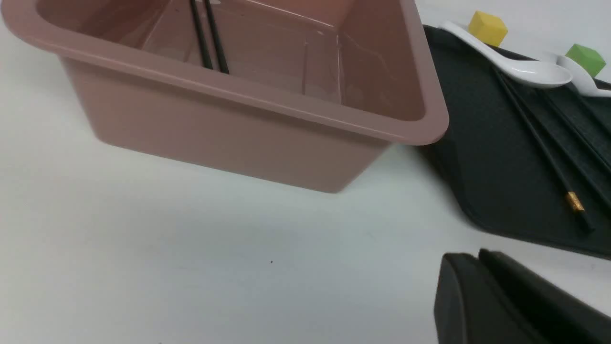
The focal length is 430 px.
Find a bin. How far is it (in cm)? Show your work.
Position in the image: (242, 125)
Opposite edges: (78, 96), (442, 96)
Size in pixels = 442 - 78 = 364 px
Physical size ≈ 19.6 cm
Depth = focal length × physical size / size in pixels = 430 × 19.6 / 364 = 23.2 cm
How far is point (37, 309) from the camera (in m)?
0.192
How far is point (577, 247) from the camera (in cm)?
32.7
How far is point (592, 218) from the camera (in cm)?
35.5
